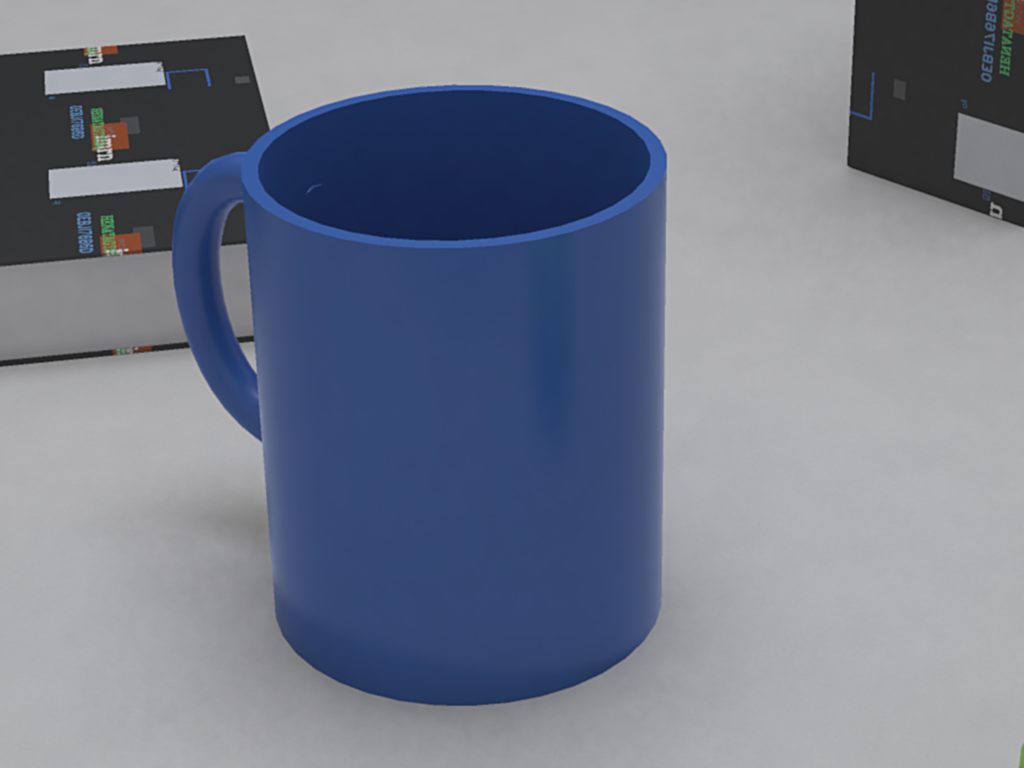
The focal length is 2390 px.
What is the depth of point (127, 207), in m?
0.586
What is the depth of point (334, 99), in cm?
72.4
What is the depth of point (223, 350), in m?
0.495
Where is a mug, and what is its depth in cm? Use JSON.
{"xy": [448, 382], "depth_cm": 41.3}
